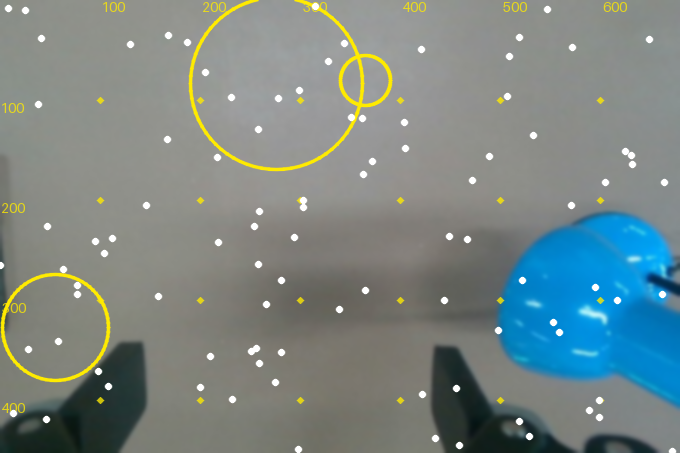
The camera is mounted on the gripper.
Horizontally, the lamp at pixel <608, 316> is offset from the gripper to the right.
